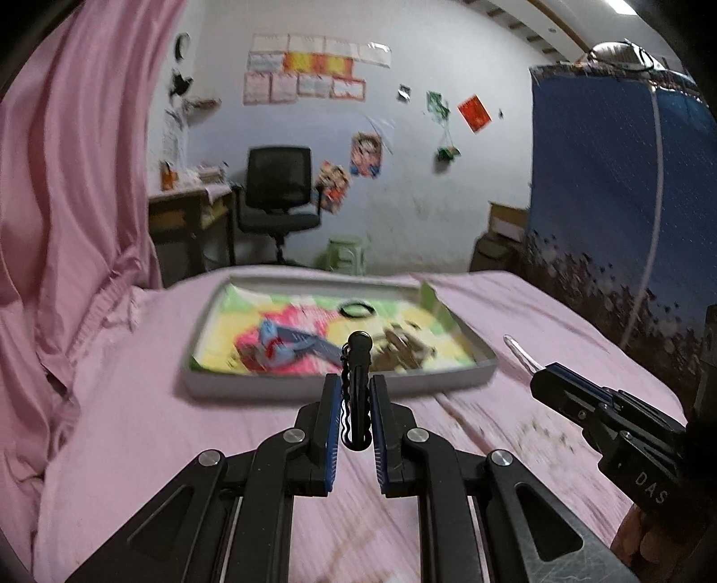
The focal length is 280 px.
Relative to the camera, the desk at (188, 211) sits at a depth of 0.77 m.
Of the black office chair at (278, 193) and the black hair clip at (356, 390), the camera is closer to the black hair clip.
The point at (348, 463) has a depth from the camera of 0.18 m.
